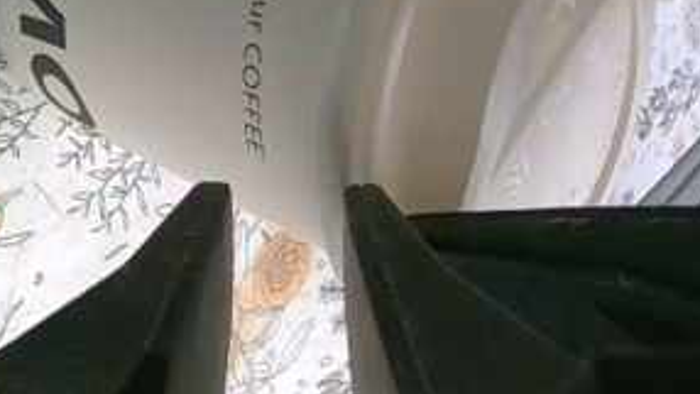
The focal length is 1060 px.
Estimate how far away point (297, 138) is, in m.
0.16
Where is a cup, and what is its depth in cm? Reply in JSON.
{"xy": [319, 11], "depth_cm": 16.0}
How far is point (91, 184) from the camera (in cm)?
26.1
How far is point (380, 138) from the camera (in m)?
0.15
